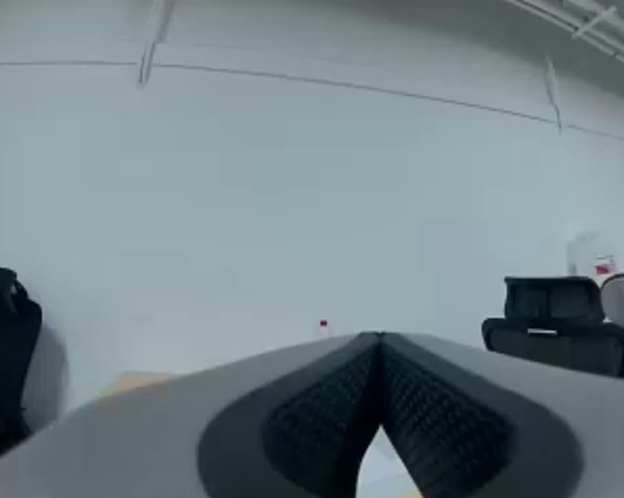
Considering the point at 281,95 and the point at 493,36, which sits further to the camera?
the point at 493,36

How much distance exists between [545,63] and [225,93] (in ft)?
8.156

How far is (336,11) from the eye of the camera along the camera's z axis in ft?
5.153

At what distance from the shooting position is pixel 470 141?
5.351ft

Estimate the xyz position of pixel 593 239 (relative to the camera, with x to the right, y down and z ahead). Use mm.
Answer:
(1707, 22, 1481)

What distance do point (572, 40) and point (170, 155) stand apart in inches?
139.64

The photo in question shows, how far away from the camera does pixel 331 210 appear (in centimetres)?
147.7

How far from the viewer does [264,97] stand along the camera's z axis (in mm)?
1469

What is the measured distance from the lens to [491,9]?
5.852ft

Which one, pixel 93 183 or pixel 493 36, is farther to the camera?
pixel 493 36

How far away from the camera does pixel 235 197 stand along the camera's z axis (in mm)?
1415

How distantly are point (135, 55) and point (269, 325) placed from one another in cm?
147.1

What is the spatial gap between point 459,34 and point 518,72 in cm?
55.8

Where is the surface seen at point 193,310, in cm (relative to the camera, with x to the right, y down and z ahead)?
(-49.7, 26.5, 135.8)

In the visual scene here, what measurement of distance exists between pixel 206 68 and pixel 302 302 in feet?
4.046

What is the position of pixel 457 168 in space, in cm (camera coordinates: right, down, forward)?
(81.1, -43.9, 160.0)

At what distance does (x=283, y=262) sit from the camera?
4.680ft

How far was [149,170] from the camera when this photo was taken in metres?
1.366

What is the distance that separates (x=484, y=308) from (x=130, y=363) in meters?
1.697

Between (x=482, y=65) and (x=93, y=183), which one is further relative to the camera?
(x=482, y=65)

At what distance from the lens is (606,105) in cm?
193.4
